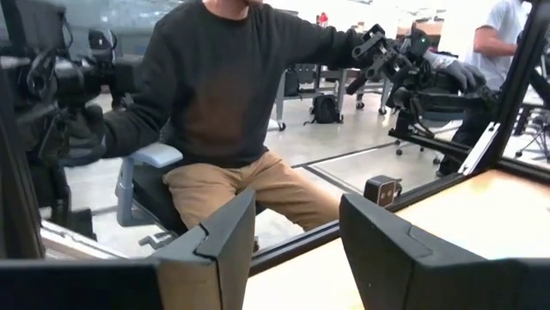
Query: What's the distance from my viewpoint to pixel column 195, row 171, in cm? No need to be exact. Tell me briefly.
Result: It's about 84 centimetres away.
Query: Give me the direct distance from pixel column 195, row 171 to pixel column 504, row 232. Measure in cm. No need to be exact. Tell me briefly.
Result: Estimated: 72 centimetres.
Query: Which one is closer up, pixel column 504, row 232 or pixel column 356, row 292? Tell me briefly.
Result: pixel column 356, row 292
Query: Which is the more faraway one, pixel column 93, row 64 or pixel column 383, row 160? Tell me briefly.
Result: It would be pixel column 383, row 160.
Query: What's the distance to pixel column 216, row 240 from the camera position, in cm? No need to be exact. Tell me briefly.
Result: That's 6 centimetres.
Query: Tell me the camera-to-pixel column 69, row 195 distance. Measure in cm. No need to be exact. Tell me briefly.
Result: Approximately 41 centimetres.
